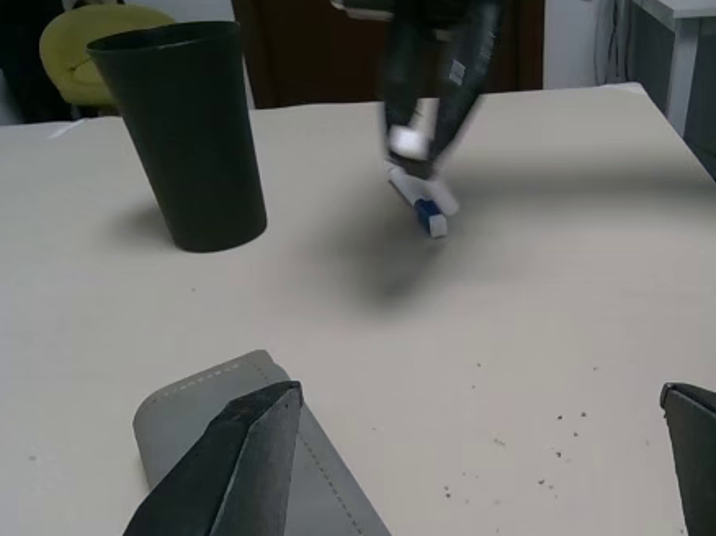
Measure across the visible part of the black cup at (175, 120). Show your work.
Physical size ≈ 14.8 cm
Endpoints: (162, 27), (194, 250)
Apparent size = sqrt((194 - 162)^2 + (250 - 27)^2) = 225 px
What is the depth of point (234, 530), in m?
0.088
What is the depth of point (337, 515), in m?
0.195
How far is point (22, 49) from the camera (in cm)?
168.9
